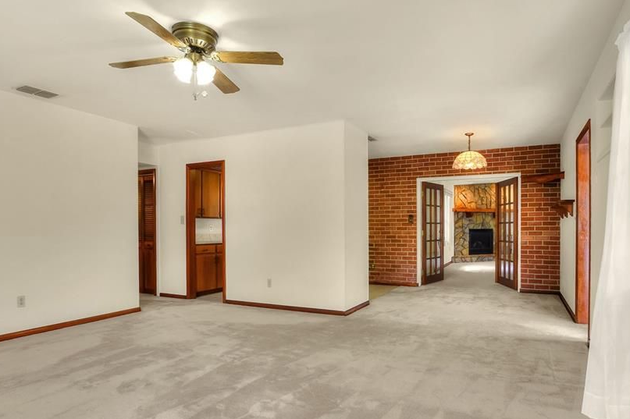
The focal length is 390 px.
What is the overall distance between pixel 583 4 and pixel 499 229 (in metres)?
6.00

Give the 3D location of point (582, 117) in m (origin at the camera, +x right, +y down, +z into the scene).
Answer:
(2.83, -0.97, 4.16)

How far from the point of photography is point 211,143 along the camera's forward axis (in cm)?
607

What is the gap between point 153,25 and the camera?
2289mm

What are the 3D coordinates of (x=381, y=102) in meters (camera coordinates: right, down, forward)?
(0.73, -1.17, 4.35)

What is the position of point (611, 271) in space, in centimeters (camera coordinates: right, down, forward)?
(155, 33, 202)

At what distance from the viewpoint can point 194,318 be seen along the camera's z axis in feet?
15.8

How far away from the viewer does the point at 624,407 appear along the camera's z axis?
1994 mm

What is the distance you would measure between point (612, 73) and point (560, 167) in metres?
4.09

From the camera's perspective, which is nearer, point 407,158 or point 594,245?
point 594,245

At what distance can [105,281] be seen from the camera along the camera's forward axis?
4.92m

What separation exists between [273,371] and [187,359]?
2.70 ft

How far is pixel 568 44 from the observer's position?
9.84ft

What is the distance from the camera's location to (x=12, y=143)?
410cm

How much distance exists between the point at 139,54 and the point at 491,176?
20.3 ft

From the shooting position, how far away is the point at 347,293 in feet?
16.5

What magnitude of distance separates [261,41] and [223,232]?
3494 millimetres

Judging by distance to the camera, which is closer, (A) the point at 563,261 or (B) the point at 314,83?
(B) the point at 314,83

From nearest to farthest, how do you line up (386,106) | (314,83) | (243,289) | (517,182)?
1. (314,83)
2. (386,106)
3. (243,289)
4. (517,182)

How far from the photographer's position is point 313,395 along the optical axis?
2545 millimetres

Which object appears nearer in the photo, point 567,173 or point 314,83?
point 314,83

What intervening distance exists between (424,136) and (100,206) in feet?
15.0

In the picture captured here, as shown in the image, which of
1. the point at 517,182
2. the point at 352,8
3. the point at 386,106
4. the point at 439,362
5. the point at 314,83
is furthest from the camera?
the point at 517,182
